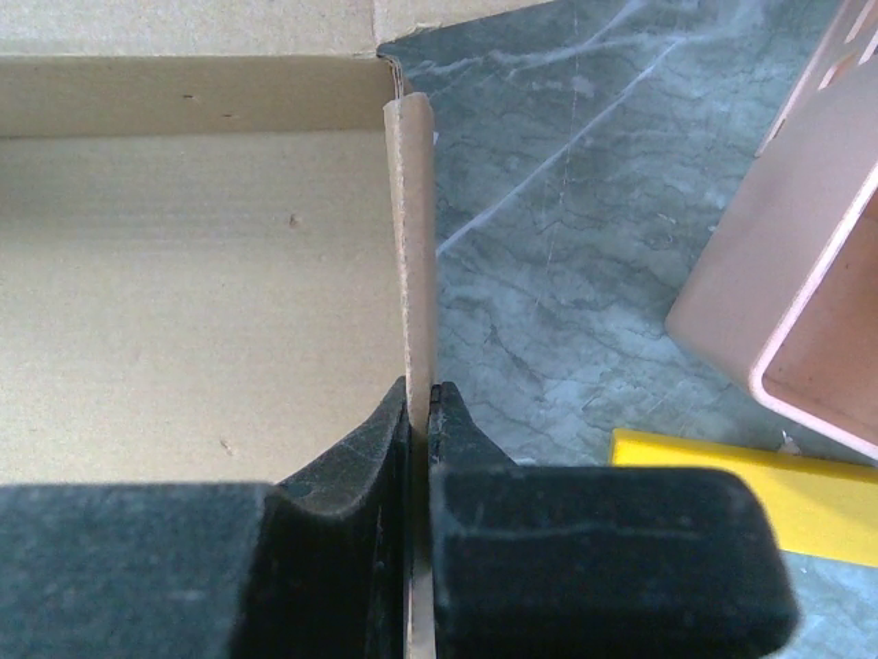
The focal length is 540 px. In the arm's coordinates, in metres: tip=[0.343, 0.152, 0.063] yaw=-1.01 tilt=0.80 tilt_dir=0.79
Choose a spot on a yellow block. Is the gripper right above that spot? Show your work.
Yellow block: pixel (821, 501)
Spot straight below the gripper: (472, 356)
Offset right in the picture ≈ 0.115 m
Offset up in the picture ≈ -0.039 m
Picture right, in the arm's axes = (cos(yaw), sin(yaw)) = (cos(-1.01), sin(-1.01)) = (0.532, -0.847)
Picture up, in the arm's axes = (-sin(yaw), cos(yaw)) = (0.847, 0.532)
Move = offset right · picture right + offset up · picture up = 0.115 · (0.532, -0.847) + (-0.039) · (0.847, 0.532) = (0.028, -0.118) m
Target = tip + move = (0.343, 0.152) + (0.028, -0.118) = (0.371, 0.034) m
Length of the move = √(0.028² + (-0.118)²) = 0.121 m
Lined up (within 0.02 m)? 0.121 ≥ 0.02, so no
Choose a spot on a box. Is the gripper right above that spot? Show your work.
Box: pixel (217, 161)
Spot straight below the gripper: (472, 356)
Offset right in the picture ≈ -0.073 m
Offset up in the picture ≈ 0.066 m
Picture right, in the arm's axes = (cos(yaw), sin(yaw)) = (cos(-1.01), sin(-1.01)) = (0.532, -0.847)
Picture up, in the arm's axes = (-sin(yaw), cos(yaw)) = (0.847, 0.532)
Move = offset right · picture right + offset up · picture up = -0.073 · (0.532, -0.847) + 0.066 · (0.847, 0.532) = (0.017, 0.097) m
Target = tip + move = (0.343, 0.152) + (0.017, 0.097) = (0.360, 0.249) m
Length of the move = √(0.017² + 0.097²) = 0.098 m
Lined up (within 0.02 m)? 0.098 ≥ 0.02, so no
